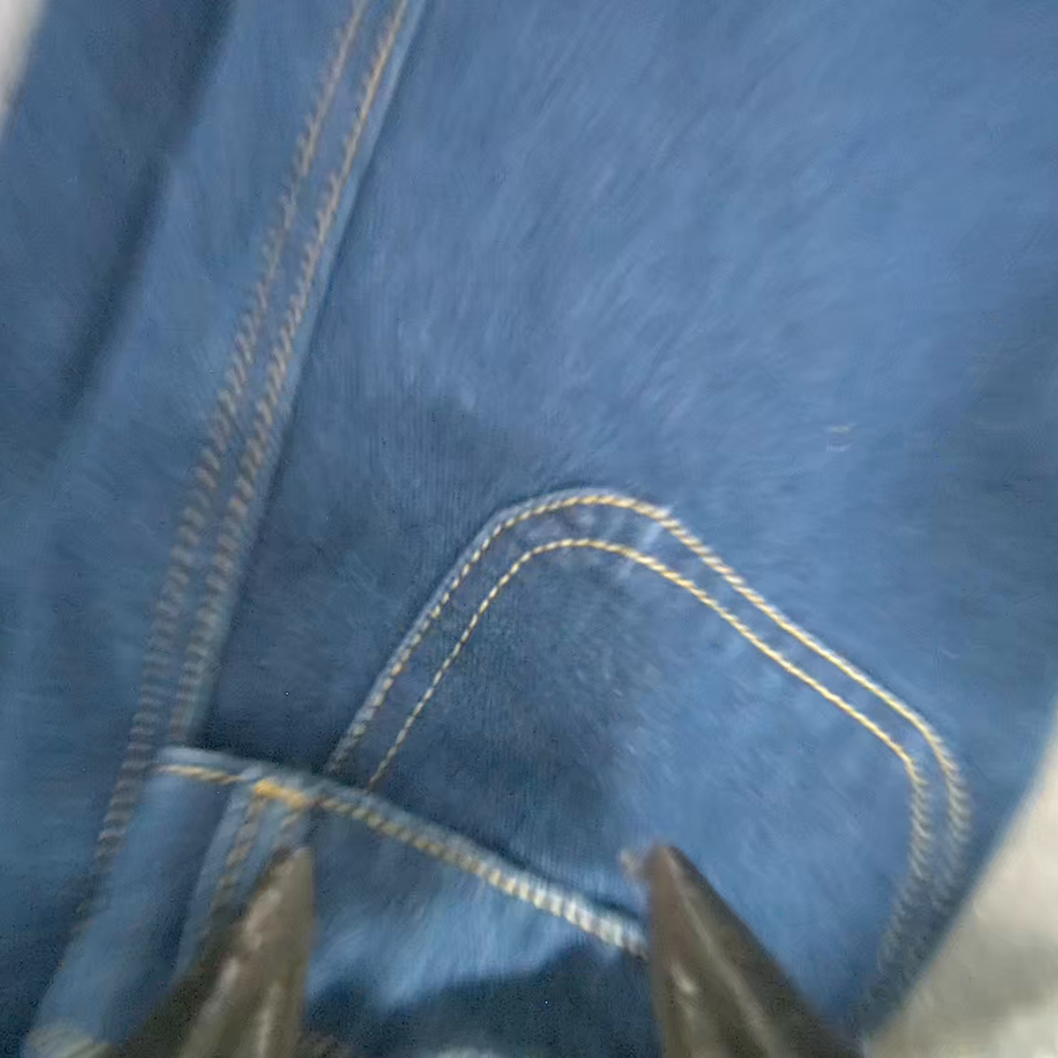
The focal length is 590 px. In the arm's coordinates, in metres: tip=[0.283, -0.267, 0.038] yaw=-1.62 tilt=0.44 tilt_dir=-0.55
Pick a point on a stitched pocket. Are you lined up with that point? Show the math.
Stitched pocket: pixel (560, 626)
Where the gripper would land: (441, 766)
Gap right in the image ~ 0.025 m
Gap up in the image ~ 0.029 m
Image right, in the arm's axes = (cos(yaw), sin(yaw)) = (cos(-1.62), sin(-1.62)) = (-0.049, -0.999)
Image up, in the arm's axes = (-sin(yaw), cos(yaw)) = (0.999, -0.049)
Move = gap right * image right + gap up * image up = 0.025 * (-0.049, -0.999) + 0.029 * (0.999, -0.049) = (0.028, -0.026) m
Goal = tip + move = (0.283, -0.267) + (0.028, -0.026) = (0.311, -0.293) m
Distance to move = sqrt(0.028**2 + (-0.026)**2) = 0.038 m
Lined up (within 0.02 m)? 0.038 >= 0.02, so no
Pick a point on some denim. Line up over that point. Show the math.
Denim: pixel (577, 416)
Where the gripper would land: (441, 766)
Gap right in the image ~ 0.025 m
Gap up in the image ~ 0.069 m
Image right, in the arm's axes = (cos(yaw), sin(yaw)) = (cos(-1.62), sin(-1.62)) = (-0.049, -0.999)
Image up, in the arm's axes = (-sin(yaw), cos(yaw)) = (0.999, -0.049)
Move = gap right * image right + gap up * image up = 0.025 * (-0.049, -0.999) + 0.069 * (0.999, -0.049) = (0.068, -0.028) m
Goal = tip + move = (0.283, -0.267) + (0.068, -0.028) = (0.351, -0.295) m
Distance to move = sqrt(0.068**2 + (-0.028)**2) = 0.074 m
Lined up before the move (within 0.02 m)? 0.074 >= 0.02, so no
